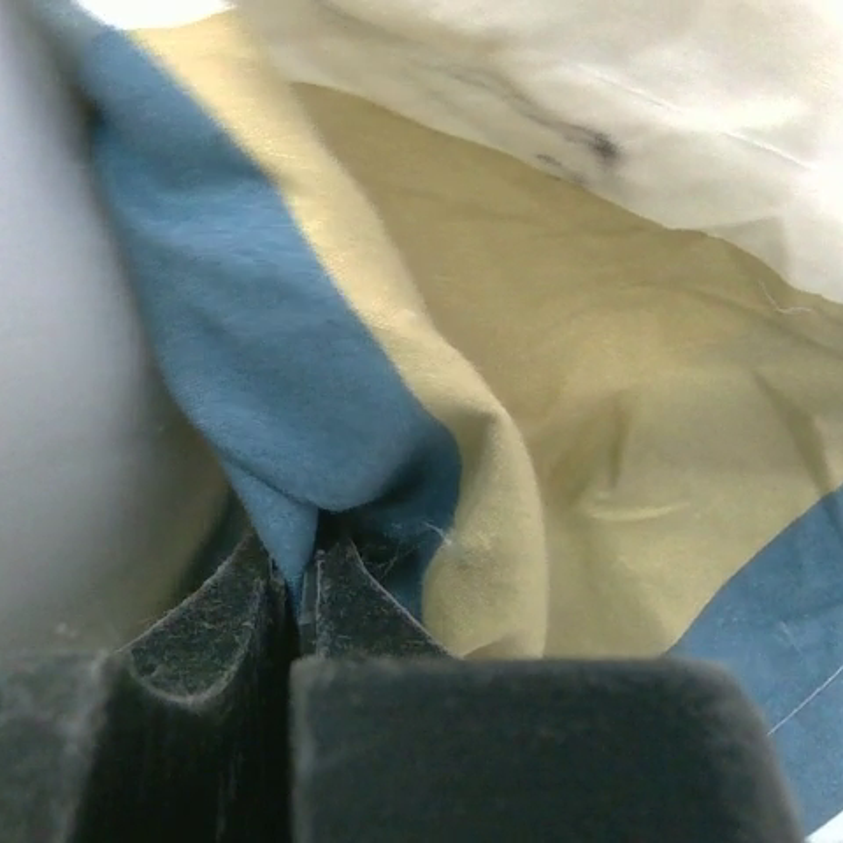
[request] With 0.08 metres more along my pointing direction, would I still be short of the cloth at pixel (662, 457)? Return a boolean.
[reply] False
[request] What is the lateral distance, with direction, from the gripper tips to the cloth at pixel (662, 457)? Reply in plain English.
[reply] The left-right offset of the cloth at pixel (662, 457) with respect to the end effector is 0.088 metres right.
